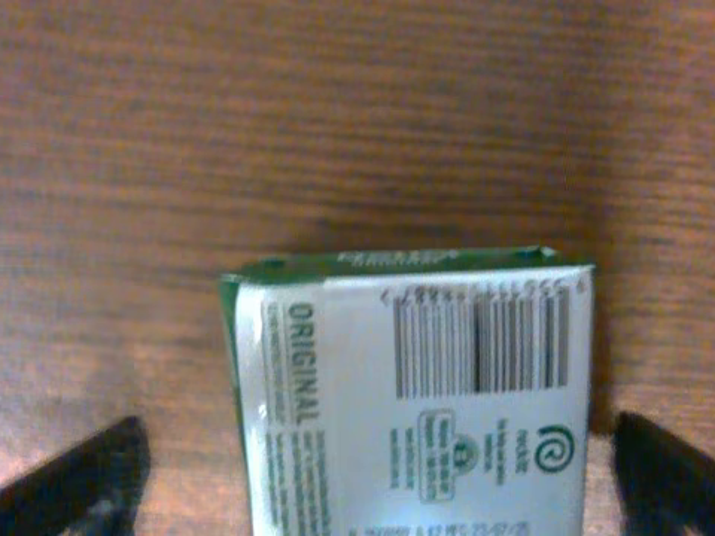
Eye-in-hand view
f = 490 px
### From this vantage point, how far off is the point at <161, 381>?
It's 99 mm away.

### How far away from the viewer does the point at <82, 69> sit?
About 89 mm.

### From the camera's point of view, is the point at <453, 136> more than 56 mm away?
Yes

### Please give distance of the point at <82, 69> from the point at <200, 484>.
Looks like 85 mm.

